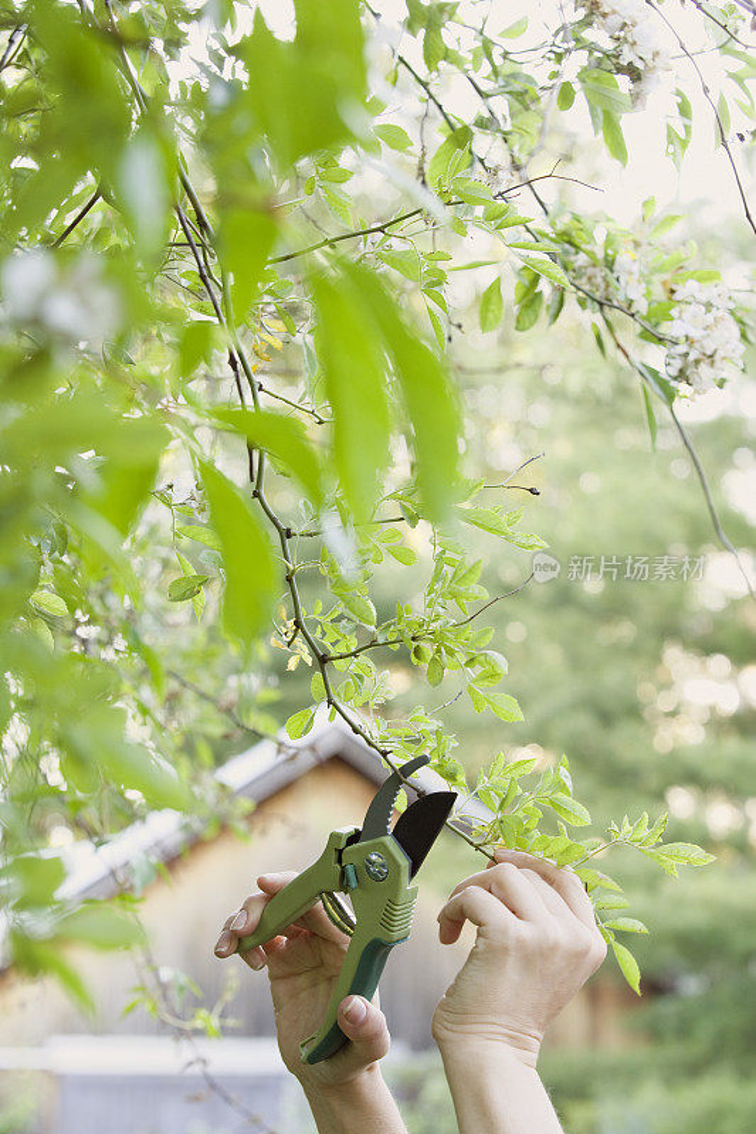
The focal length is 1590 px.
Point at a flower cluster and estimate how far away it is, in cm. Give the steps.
Position in the image: (702, 336)
Edge pixels: (702, 284), (704, 389)
Apparent size = √((704 − 702)² + (389 − 284)²) = 105 px
Actual size ≈ 8.0 cm
Depth = focal length × actual size ÷ apparent size = 1590 × 8.0 ÷ 105 = 121.1 cm
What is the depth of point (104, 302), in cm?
53.9
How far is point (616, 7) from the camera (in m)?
1.109
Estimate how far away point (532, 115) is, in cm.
118.6
